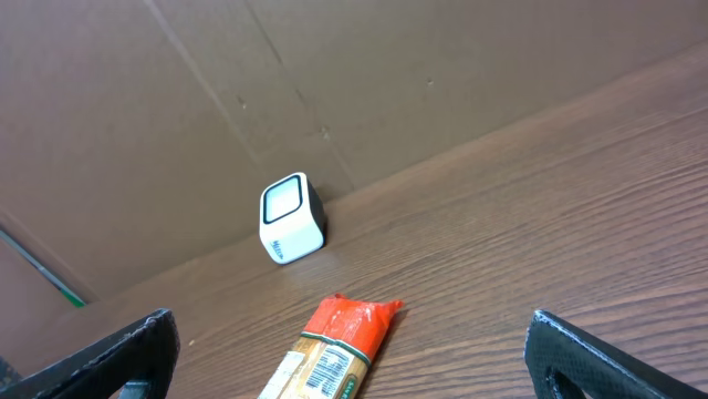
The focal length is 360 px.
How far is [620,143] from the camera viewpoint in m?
0.41

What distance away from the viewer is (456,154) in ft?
1.93

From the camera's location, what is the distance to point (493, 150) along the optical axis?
21.28 inches

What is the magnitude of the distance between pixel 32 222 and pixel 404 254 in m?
0.90

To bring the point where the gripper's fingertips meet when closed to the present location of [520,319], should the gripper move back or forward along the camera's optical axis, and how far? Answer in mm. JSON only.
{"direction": "forward", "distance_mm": 189}

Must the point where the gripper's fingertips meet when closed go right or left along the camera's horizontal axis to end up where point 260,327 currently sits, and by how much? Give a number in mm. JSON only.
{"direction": "left", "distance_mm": 114}

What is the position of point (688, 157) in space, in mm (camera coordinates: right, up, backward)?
(323, 38, -339)

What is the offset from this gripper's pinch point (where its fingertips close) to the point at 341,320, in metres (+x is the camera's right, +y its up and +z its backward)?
(-0.009, -0.079, -0.237)

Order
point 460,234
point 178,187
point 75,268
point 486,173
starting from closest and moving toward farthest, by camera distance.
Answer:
point 460,234 → point 486,173 → point 178,187 → point 75,268

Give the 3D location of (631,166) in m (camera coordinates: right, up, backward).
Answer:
(0.290, 0.032, -0.367)

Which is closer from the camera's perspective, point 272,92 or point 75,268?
point 272,92

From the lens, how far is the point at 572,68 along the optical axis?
20.94 inches

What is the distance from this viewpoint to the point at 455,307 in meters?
0.33

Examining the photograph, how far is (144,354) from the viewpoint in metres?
0.08

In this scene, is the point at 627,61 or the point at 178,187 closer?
the point at 627,61

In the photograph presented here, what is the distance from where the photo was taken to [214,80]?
0.61m

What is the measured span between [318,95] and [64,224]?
68.4 centimetres

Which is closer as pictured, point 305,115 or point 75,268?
point 305,115

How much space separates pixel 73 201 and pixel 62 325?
0.33 metres

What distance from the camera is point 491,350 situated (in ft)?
0.90

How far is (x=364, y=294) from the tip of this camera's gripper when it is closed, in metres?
0.32

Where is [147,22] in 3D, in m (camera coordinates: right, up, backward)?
(-0.327, 0.282, -0.573)

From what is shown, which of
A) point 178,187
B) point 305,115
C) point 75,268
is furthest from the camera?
point 75,268

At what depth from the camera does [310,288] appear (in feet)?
1.55

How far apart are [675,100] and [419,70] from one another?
1.053ft

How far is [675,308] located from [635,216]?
10.2cm

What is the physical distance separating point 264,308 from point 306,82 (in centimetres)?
35.9
